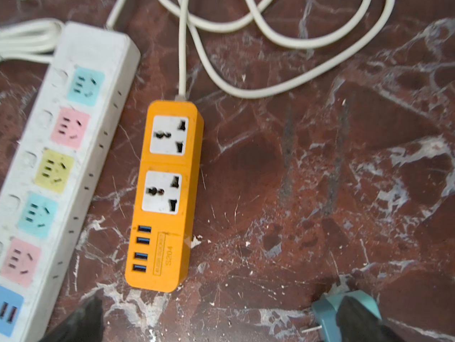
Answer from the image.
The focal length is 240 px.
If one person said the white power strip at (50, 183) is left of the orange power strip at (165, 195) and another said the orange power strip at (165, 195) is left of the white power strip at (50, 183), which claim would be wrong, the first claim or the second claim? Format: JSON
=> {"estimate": "the second claim"}
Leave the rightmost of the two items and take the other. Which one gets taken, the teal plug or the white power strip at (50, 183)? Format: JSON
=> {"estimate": "the white power strip"}
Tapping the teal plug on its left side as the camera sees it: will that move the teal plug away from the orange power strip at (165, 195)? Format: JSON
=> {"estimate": "yes"}
